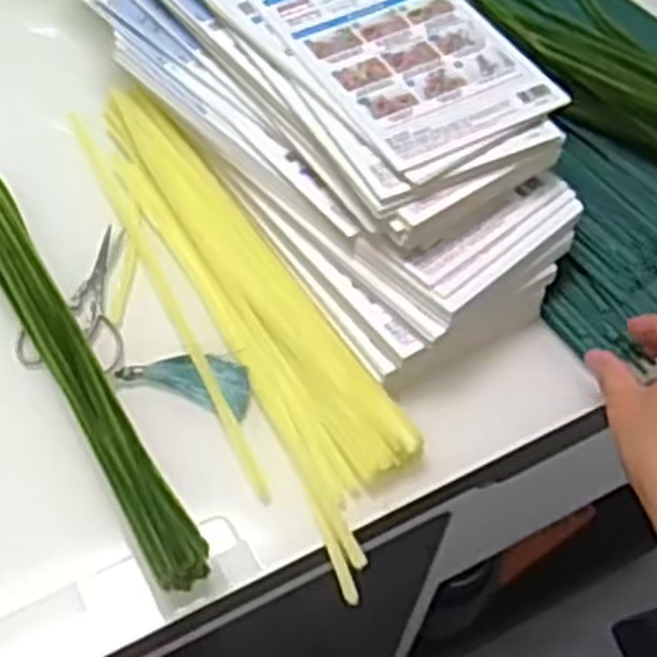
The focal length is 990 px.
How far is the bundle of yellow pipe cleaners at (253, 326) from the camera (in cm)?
56.2
